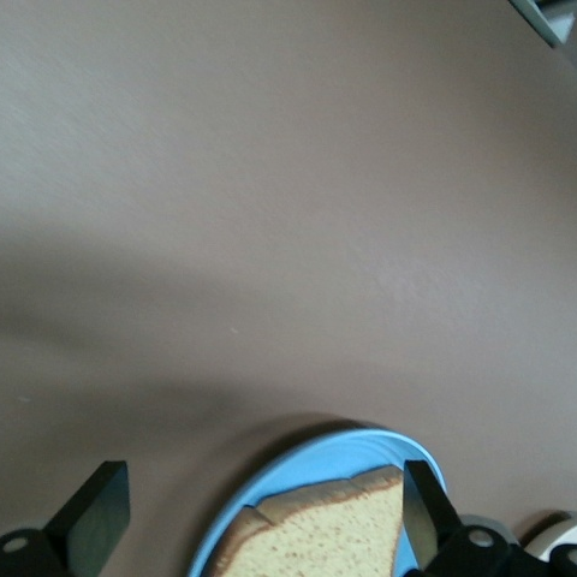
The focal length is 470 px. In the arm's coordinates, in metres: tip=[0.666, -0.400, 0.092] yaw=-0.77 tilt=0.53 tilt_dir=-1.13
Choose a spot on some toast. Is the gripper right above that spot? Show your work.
Toast: pixel (329, 539)
Spot straight below the gripper: (188, 370)
Gap right in the image ≈ 0.073 m
Gap up in the image ≈ -0.123 m
Image right, in the arm's axes = (cos(yaw), sin(yaw)) = (cos(-0.77), sin(-0.77)) = (0.718, -0.696)
Image up, in the arm's axes = (-sin(yaw), cos(yaw)) = (0.696, 0.718)
Move = gap right * image right + gap up * image up = 0.073 * (0.718, -0.696) + (-0.123) * (0.696, 0.718) = (-0.033, -0.139) m
Goal = tip + move = (0.666, -0.400) + (-0.033, -0.139) = (0.633, -0.539) m
Length of the move = sqrt((-0.033)^2 + (-0.139)^2) = 0.143 m
Lined up (within 0.02 m)? 0.143 >= 0.02, so no
